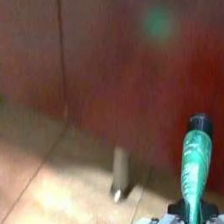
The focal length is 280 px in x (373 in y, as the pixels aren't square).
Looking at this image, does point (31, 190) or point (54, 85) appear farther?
point (31, 190)

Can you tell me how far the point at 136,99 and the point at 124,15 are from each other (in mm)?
138

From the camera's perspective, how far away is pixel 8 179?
33.80 inches

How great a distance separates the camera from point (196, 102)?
1.711 feet

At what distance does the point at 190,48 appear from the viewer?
47.6 cm

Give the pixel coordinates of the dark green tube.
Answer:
(196, 168)

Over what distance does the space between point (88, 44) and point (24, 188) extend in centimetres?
41.7

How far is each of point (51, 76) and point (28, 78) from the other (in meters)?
0.07

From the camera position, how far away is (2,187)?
84.4 cm

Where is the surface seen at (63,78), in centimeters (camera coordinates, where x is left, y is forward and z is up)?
(10.2, 65.6, 5.5)

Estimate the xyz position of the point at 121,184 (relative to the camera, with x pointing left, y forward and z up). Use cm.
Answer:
(-2.9, 79.9, -15.5)

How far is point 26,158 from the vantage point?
0.91 metres

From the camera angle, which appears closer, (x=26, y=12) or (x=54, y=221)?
(x=26, y=12)

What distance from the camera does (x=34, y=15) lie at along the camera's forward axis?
60.5cm

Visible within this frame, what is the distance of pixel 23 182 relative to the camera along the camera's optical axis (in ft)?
2.80

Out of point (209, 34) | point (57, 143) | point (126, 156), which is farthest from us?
point (57, 143)

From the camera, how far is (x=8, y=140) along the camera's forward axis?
3.097ft

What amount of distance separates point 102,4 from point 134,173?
0.47 m
